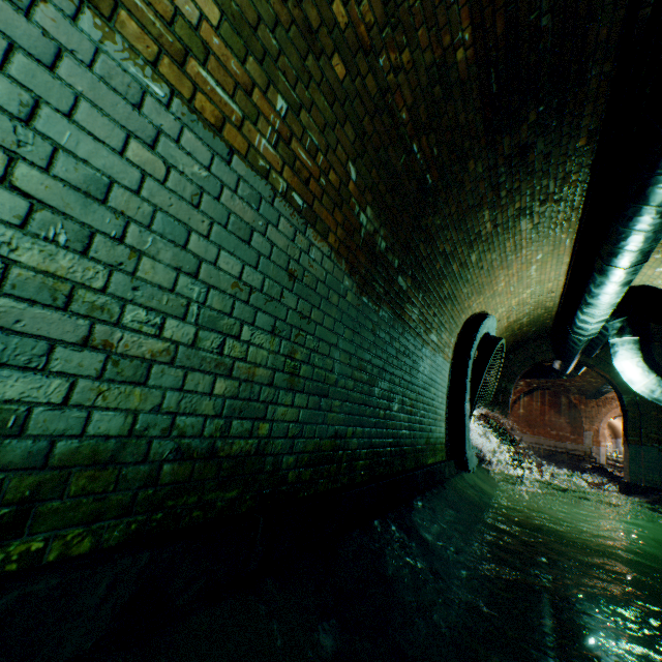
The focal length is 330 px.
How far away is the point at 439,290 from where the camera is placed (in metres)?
4.70

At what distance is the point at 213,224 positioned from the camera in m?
1.46

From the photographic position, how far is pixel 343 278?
2.47m

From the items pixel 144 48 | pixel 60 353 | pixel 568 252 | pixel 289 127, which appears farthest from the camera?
pixel 568 252

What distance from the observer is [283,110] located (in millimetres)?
1772

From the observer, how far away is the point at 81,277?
104 centimetres

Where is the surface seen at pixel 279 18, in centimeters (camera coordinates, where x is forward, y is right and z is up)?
(165, -26, 156)

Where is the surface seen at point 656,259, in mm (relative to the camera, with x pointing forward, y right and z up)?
(5840, 5739, 1268)

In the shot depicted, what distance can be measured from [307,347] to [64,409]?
1297mm

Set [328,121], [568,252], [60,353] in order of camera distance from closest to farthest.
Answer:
[60,353] → [328,121] → [568,252]

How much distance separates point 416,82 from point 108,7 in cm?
226

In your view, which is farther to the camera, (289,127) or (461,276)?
(461,276)

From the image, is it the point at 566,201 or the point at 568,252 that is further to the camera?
the point at 568,252

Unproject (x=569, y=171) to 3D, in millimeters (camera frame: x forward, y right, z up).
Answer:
(4359, 3140, 2105)

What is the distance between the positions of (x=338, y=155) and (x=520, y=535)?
15.7 ft

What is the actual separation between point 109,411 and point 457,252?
4646 millimetres

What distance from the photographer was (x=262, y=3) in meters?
1.56

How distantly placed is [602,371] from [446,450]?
27.3ft

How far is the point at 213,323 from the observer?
1.48m

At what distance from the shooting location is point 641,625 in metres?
2.69

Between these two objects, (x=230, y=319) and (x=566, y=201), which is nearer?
(x=230, y=319)

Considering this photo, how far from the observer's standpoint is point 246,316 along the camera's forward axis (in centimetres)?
165

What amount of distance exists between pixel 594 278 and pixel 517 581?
15.9 ft
